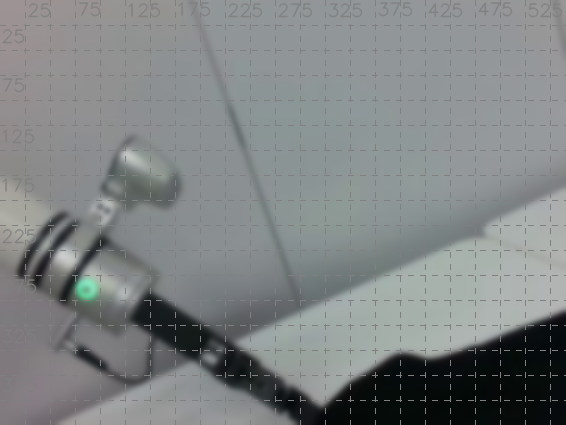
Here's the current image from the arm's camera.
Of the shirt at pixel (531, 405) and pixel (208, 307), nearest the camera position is the shirt at pixel (531, 405).
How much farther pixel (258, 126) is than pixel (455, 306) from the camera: 10.6 cm.
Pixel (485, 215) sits 85.8 cm from the camera.
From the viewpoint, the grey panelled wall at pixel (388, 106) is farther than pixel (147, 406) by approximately 10.6 cm.
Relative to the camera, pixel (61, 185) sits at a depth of 74.0 cm.
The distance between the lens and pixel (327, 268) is 83.4 cm.
